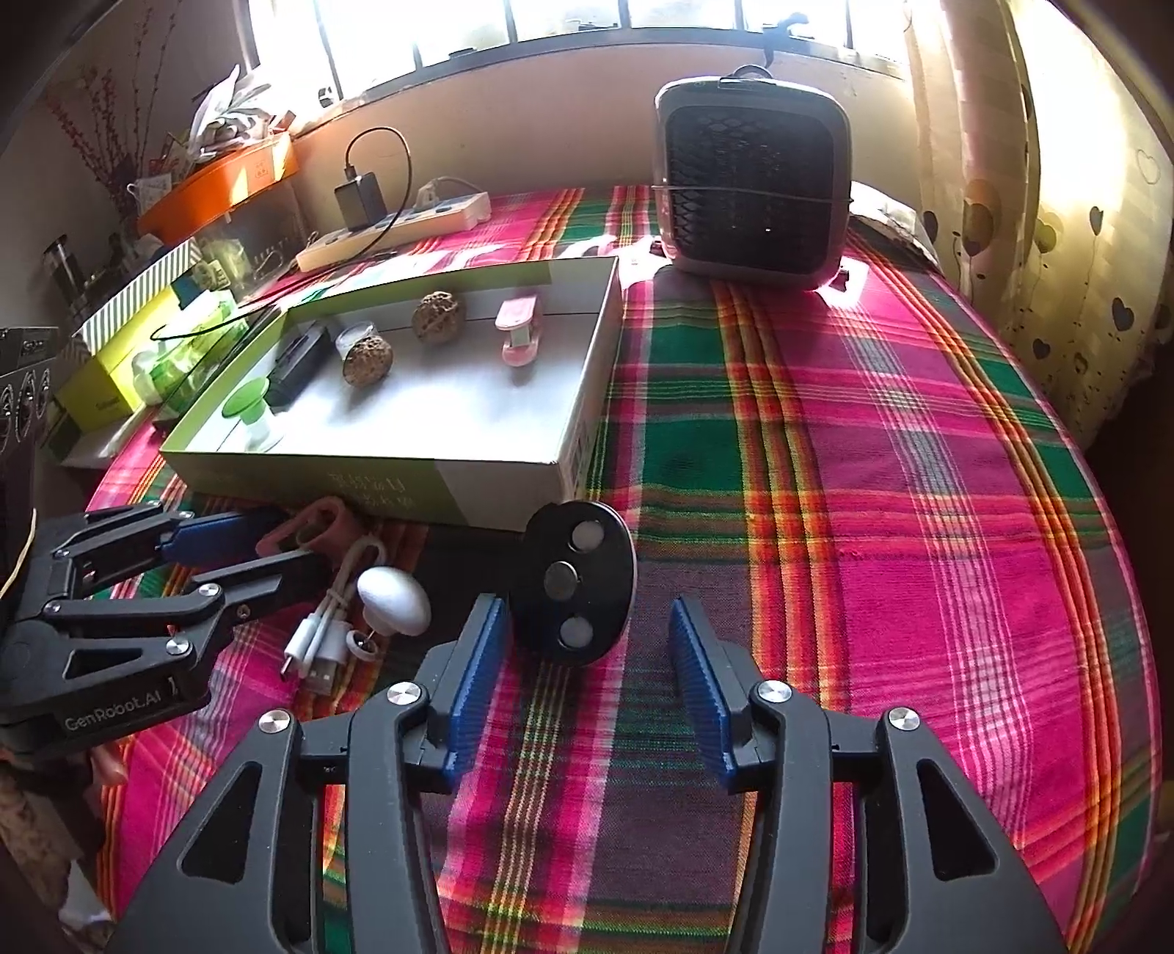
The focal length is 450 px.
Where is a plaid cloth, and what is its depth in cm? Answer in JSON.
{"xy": [878, 511], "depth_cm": 13.8}
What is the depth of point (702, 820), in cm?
8.9
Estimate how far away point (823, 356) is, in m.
0.20
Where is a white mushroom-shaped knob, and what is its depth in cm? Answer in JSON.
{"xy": [397, 604], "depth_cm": 11.7}
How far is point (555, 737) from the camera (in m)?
0.11
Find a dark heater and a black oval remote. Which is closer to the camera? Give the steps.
Dark heater: at (756, 153), depth ≈ 17.7 cm
Black oval remote: at (572, 591), depth ≈ 11.3 cm
Compare the depths: 11.3 < 17.7
Closer: black oval remote
